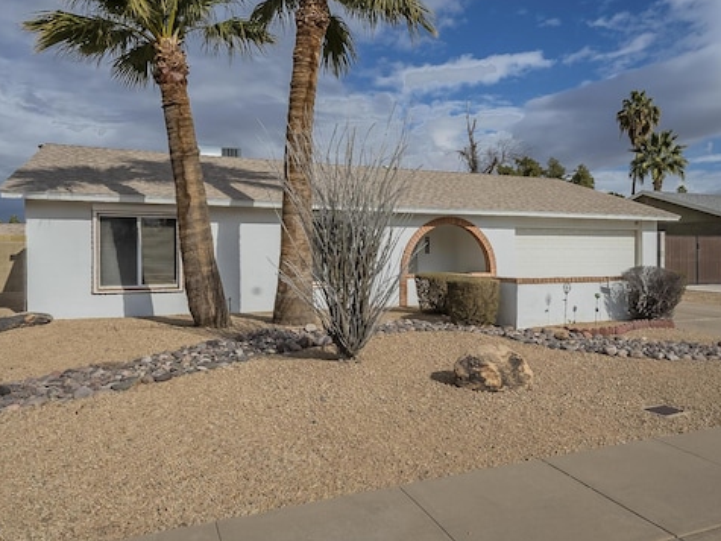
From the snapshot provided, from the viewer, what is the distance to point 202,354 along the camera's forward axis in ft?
25.2

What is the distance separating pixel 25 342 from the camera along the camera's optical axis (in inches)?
354

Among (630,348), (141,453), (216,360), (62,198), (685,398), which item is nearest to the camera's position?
(141,453)

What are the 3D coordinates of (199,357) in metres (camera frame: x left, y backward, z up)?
(2.12, -7.48, -1.15)

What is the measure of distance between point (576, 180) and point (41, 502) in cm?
4020

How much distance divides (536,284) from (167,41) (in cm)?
815

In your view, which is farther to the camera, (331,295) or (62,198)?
(62,198)

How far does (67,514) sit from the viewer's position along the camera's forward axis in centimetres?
362

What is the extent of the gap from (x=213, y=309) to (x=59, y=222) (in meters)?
4.33

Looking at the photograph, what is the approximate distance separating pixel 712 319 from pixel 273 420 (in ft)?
39.5

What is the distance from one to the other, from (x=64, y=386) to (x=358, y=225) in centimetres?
381

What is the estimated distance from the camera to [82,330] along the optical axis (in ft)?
32.2

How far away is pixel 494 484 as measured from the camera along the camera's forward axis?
13.1 feet

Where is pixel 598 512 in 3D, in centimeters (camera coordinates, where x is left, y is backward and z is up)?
(-152, -357, -154)

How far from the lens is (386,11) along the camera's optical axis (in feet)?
33.8

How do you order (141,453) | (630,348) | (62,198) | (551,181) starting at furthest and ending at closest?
(551,181) > (62,198) > (630,348) > (141,453)

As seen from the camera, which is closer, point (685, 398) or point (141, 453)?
point (141, 453)

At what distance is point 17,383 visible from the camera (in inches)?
256

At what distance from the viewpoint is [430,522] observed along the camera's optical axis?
3481mm

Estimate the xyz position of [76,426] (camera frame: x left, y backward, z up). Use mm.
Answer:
(2544, -5121, -1395)

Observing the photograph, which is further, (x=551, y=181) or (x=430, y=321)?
(x=551, y=181)

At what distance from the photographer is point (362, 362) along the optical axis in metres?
7.25

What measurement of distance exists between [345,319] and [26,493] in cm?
388
